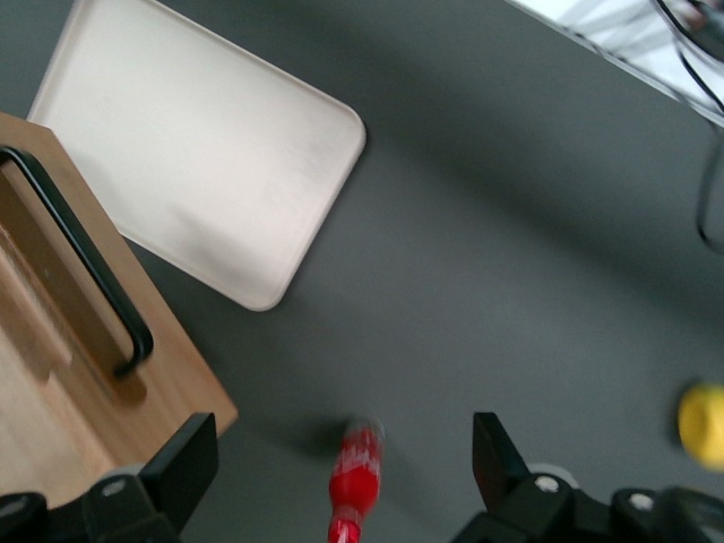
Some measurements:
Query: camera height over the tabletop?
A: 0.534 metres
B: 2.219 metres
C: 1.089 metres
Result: A
